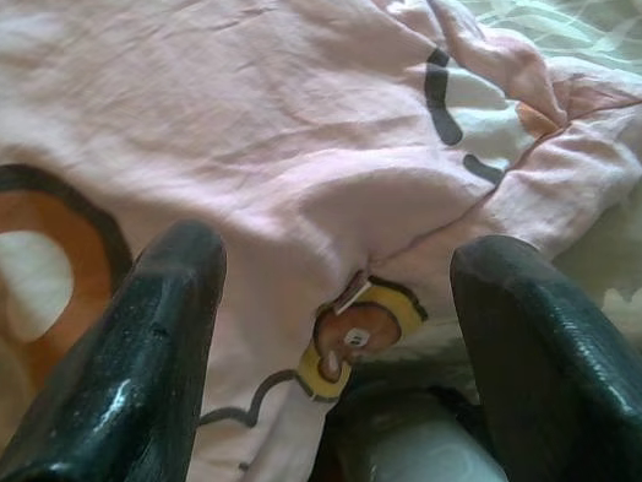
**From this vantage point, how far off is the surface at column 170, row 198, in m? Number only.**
0.175

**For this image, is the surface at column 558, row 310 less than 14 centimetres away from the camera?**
Yes.

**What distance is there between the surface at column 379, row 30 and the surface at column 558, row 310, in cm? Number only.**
17.9

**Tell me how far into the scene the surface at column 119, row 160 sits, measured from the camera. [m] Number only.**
0.176

